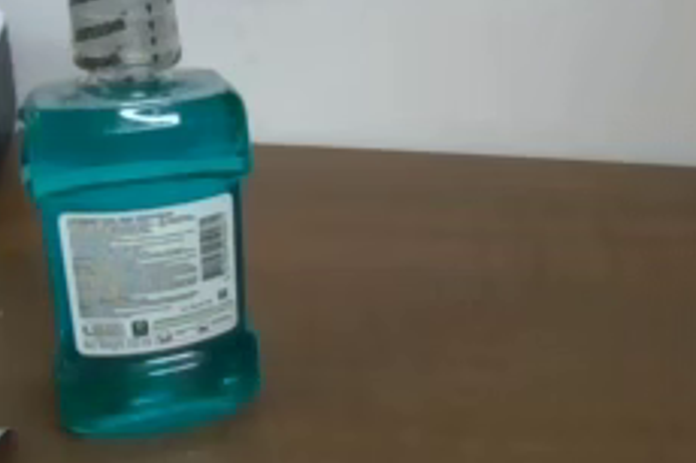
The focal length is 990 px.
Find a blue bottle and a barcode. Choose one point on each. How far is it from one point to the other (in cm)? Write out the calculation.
Blue bottle: pixel (137, 152), depth ≈ 31.8 cm
Barcode: pixel (219, 219), depth ≈ 34.5 cm
Gap in the image plane ≈ 2.9 cm
Depth gap = 34.5 - 31.8 = 2.7 cm
Total distance = √(gap in the image plane² + depth gap²) = √(2.9² + 2.7²) = 4.0 cm
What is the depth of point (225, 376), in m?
0.379
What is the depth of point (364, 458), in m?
0.372
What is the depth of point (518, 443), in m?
0.384
